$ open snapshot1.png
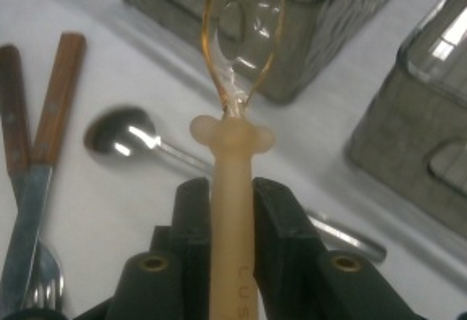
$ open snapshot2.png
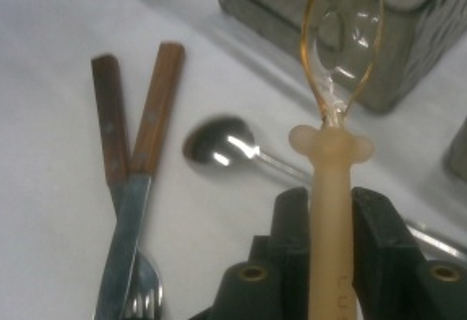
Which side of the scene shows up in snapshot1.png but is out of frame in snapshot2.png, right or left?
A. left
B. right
B. right
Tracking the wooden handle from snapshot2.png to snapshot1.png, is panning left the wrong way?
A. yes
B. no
B. no
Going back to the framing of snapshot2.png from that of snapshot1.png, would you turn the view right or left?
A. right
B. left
B. left
